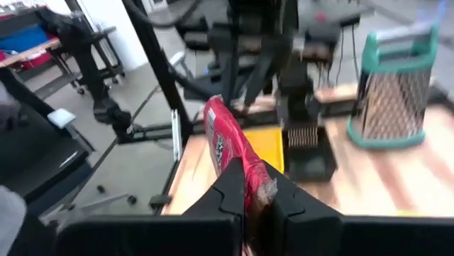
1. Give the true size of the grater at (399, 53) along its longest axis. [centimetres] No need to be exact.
26 cm
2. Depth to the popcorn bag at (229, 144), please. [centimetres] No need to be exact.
12 cm
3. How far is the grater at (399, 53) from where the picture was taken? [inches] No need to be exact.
18 in
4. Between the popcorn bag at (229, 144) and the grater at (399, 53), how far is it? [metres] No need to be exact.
0.50 m
